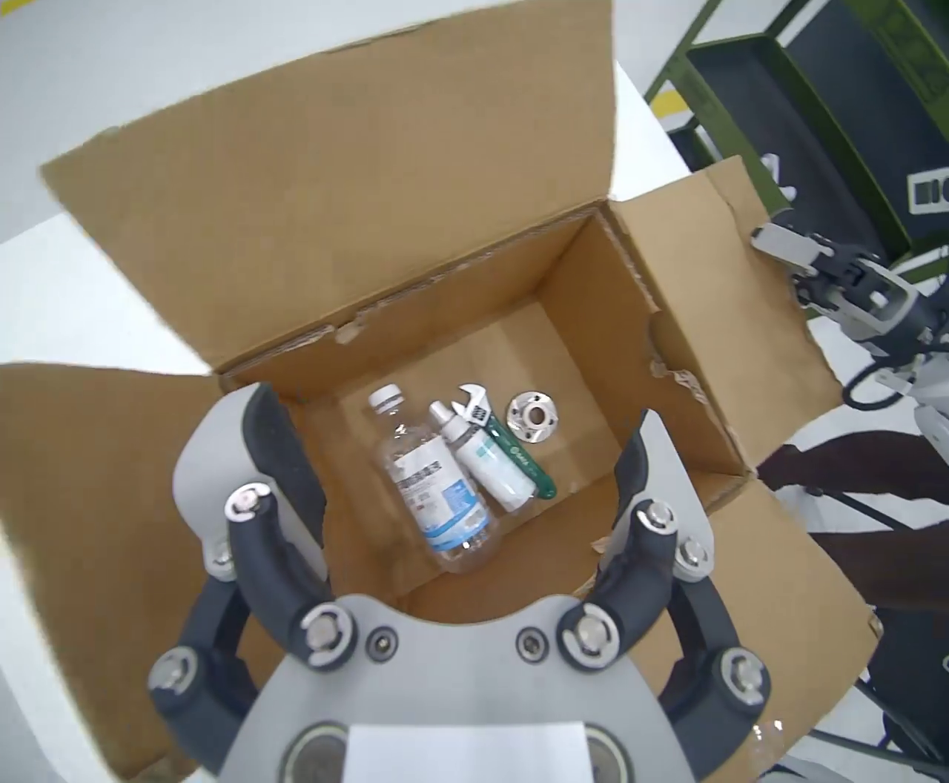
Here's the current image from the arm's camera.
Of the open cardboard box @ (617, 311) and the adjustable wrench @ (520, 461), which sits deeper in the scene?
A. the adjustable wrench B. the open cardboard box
A
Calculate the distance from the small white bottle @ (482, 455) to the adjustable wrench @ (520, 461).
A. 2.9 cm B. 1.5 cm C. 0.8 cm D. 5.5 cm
D
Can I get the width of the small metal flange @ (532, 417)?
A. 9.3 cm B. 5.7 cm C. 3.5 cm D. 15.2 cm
B
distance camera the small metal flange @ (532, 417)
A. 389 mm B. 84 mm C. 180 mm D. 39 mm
A
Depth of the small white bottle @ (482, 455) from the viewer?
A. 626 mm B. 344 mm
B
